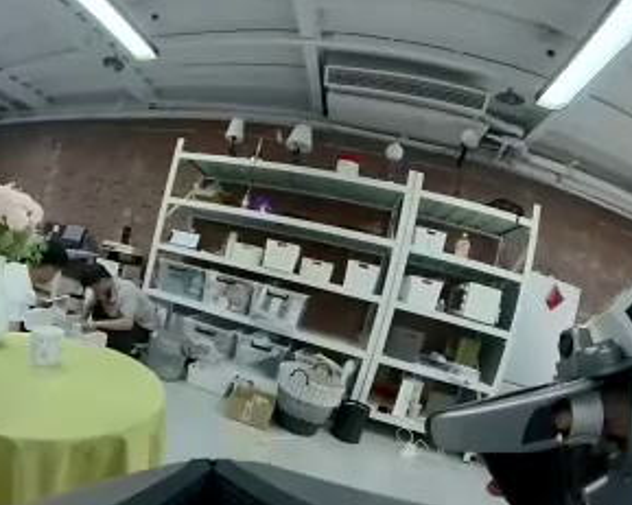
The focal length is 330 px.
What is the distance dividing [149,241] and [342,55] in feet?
8.533

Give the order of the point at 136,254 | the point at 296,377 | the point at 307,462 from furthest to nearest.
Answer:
the point at 136,254 > the point at 296,377 > the point at 307,462

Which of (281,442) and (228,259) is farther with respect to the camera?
(228,259)

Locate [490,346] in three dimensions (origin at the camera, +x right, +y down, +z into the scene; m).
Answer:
(1.491, 0.725, 2.730)

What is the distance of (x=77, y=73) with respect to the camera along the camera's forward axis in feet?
10.205

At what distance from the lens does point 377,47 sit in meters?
2.359

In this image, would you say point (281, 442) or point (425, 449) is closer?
point (281, 442)

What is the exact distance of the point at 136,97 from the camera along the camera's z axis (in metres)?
3.335

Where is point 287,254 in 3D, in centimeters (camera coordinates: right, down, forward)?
(-21.4, 1.4, 258.7)

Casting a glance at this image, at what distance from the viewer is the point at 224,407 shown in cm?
203.9

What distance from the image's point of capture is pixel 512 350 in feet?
8.384

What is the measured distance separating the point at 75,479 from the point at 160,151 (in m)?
3.752

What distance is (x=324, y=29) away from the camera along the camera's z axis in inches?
97.22

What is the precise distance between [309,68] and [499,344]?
8.695 ft

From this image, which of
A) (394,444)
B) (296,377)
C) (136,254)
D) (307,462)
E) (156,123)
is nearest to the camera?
(307,462)

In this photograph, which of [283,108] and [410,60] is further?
[283,108]

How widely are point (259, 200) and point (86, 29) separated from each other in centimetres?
230.8

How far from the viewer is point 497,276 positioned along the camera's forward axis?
8.631ft

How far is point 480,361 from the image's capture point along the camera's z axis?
2.800 m

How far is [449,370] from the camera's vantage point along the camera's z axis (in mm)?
2492

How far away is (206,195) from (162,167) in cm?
108.6

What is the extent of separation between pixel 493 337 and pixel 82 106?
5.364 metres

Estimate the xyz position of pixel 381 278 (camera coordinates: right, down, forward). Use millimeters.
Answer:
(556, 214, 2904)
